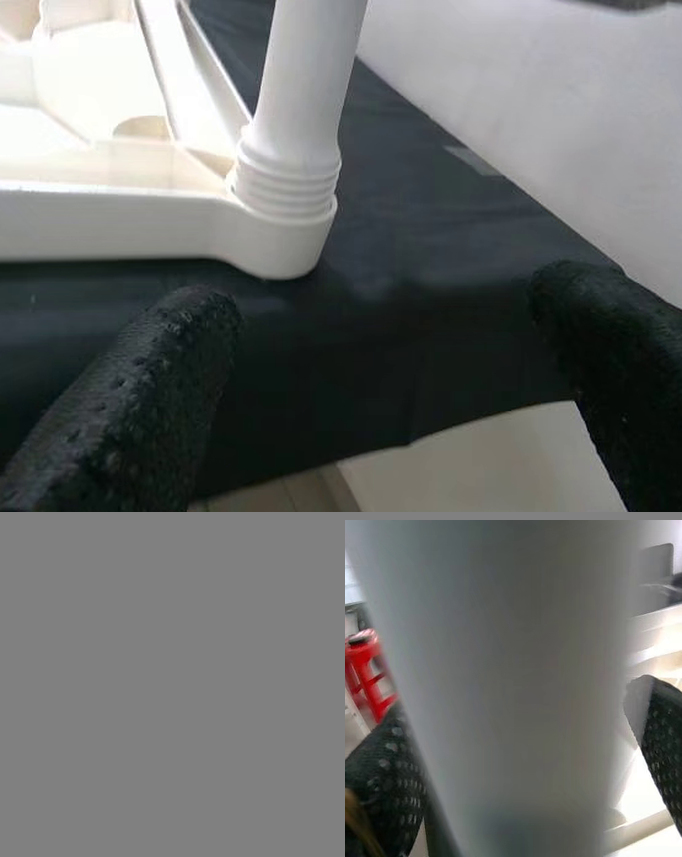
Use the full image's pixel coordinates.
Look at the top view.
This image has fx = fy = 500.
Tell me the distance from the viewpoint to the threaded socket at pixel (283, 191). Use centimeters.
25.5 cm, roughly.
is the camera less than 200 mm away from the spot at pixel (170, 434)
yes
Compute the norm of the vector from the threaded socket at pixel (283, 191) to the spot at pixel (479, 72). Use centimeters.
Close to 39.8 cm.
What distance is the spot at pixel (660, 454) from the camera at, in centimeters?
About 6.4 cm from the camera.
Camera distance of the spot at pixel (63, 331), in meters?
Roughly 0.216 m.
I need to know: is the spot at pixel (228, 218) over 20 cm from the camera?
yes
